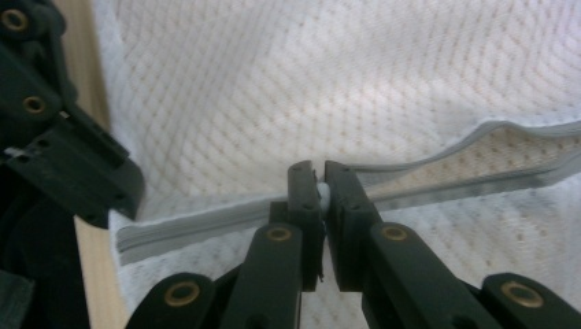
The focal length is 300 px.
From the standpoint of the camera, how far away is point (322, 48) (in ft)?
0.460

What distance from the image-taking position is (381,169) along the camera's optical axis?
0.363 feet

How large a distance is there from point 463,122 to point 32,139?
0.163 m

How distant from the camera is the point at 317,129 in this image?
138mm

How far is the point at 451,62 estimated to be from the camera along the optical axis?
138 millimetres

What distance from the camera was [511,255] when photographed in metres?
0.096

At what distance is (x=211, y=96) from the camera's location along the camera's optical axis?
0.141 metres

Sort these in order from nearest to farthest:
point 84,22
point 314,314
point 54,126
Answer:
point 54,126, point 314,314, point 84,22

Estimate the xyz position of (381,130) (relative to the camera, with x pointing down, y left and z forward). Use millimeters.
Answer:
(-15, -40, 130)

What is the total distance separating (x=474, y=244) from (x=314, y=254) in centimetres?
6.1

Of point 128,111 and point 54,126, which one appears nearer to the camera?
point 54,126

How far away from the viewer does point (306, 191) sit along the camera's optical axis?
0.080m

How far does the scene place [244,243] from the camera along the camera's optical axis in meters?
0.101

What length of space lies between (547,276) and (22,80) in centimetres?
16.7

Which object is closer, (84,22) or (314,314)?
(314,314)

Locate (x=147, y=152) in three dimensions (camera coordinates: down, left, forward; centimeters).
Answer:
(-0.5, 6.5, 13.5)

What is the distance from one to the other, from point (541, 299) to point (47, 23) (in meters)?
0.132

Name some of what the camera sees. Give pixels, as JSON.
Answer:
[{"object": "mesh bag", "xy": [343, 82]}]
